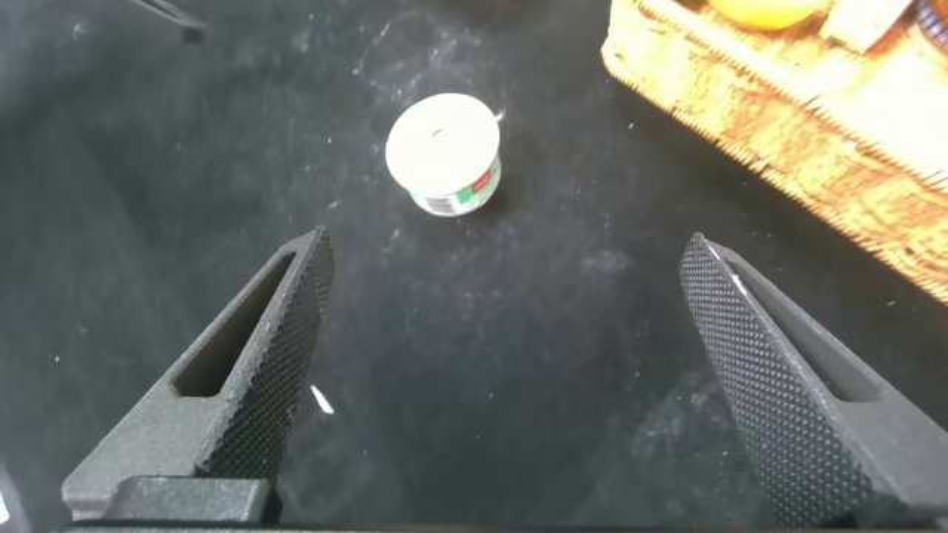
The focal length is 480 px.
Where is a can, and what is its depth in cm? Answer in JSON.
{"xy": [442, 157], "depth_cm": 27.4}
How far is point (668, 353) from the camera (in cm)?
25.0
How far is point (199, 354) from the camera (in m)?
0.084
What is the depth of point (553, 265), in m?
0.278
